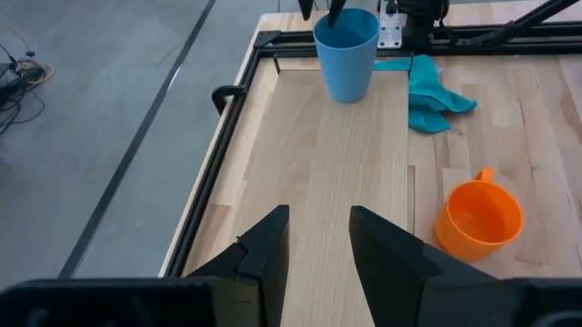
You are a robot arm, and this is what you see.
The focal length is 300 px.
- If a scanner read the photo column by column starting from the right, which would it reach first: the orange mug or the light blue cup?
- the orange mug
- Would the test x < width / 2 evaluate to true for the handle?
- no
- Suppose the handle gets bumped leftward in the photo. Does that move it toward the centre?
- yes
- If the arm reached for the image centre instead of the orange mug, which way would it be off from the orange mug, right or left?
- left
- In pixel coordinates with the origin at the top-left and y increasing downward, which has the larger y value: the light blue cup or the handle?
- the handle
